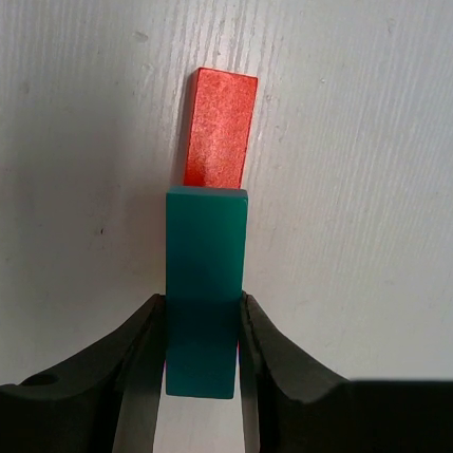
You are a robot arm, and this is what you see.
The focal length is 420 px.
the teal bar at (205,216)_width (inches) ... 1.0
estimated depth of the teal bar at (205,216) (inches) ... 5.1
